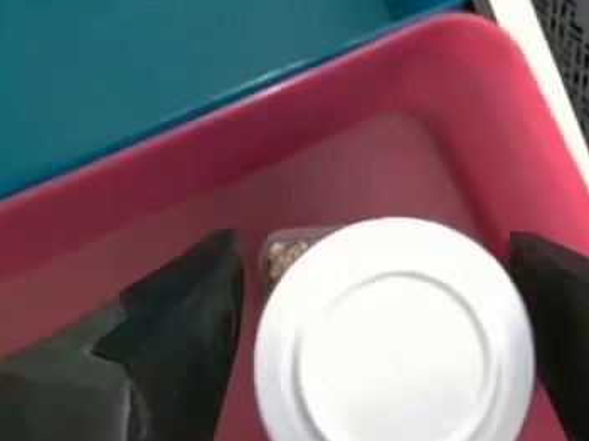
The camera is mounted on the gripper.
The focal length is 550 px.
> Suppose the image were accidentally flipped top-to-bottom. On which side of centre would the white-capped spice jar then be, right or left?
right
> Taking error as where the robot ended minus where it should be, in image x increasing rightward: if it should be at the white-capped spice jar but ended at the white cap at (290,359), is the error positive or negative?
negative
